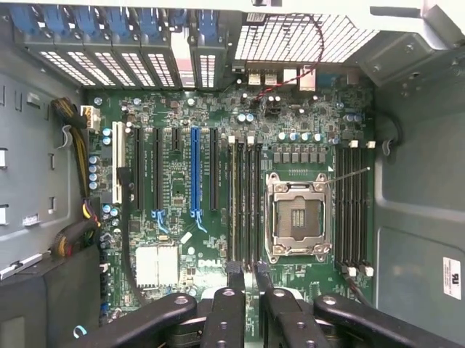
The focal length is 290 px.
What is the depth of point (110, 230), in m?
0.312
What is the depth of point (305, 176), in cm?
32.7
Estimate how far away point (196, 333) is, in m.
0.093
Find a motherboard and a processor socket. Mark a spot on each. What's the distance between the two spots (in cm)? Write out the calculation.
Motherboard: at (236, 170), depth ~ 31.9 cm
Processor socket: at (298, 206), depth ~ 32.4 cm
Gap in the image plane ~ 8.1 cm
Depth gap = 32.4 - 31.9 = 0.5 cm
Distance = sqrt(gap in the image plane**2 + depth gap**2) = sqrt(8.1**2 + 0.5**2) = 8.1 cm
